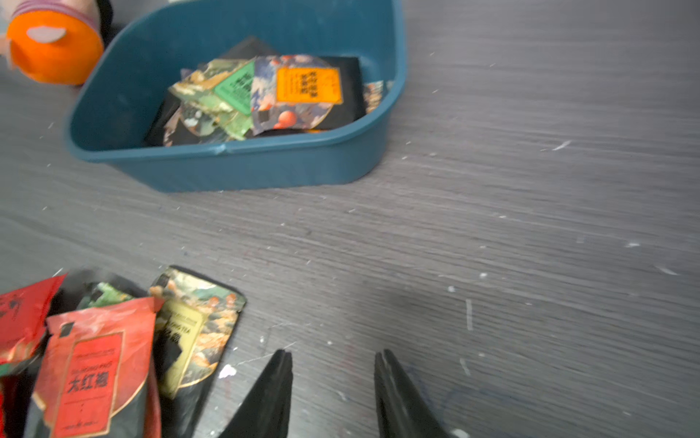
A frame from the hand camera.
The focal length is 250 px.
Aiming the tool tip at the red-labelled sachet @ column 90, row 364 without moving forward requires 6 inches left and 2 inches down.
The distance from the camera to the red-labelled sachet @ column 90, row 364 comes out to 6 inches.
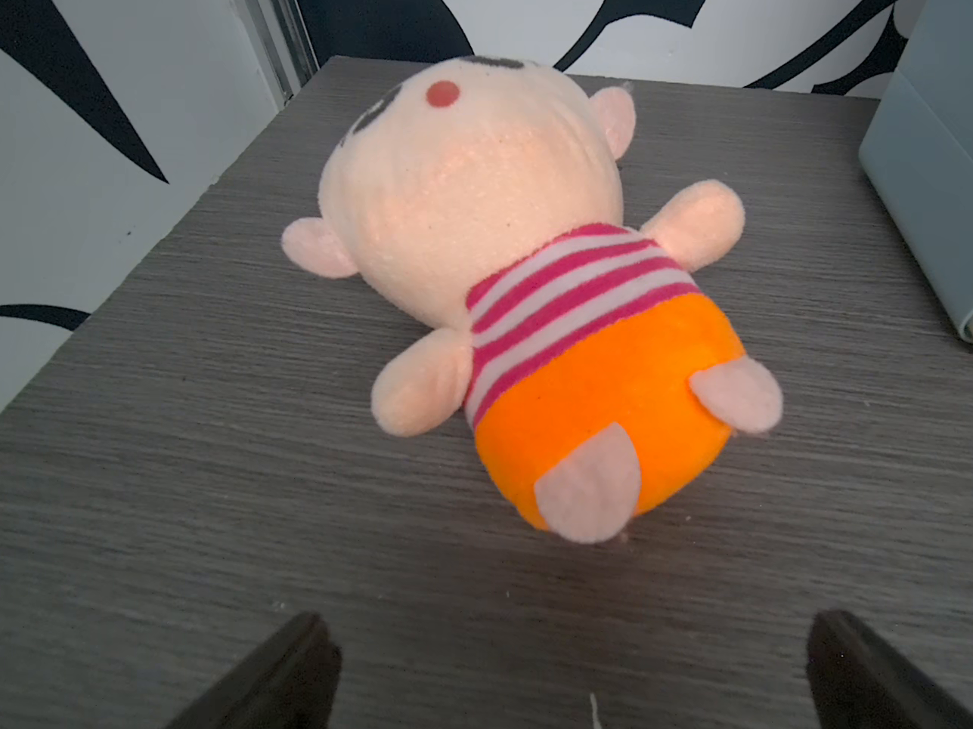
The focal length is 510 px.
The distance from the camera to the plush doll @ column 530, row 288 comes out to 6 inches.
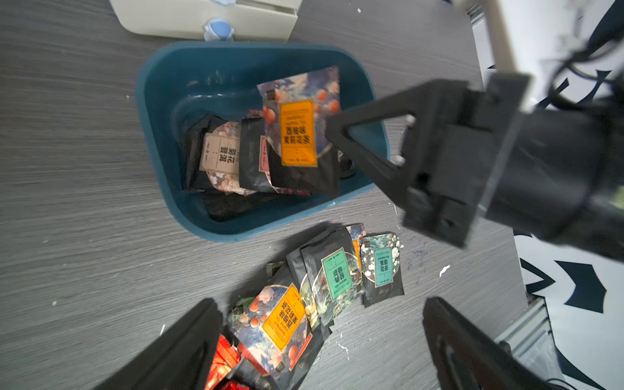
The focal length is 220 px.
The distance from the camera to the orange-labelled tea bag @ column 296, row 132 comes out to 7 inches.
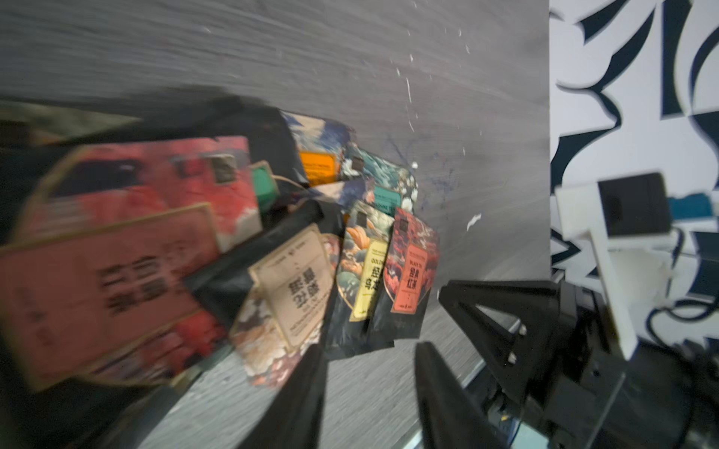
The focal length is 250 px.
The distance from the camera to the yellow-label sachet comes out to 6 inches.
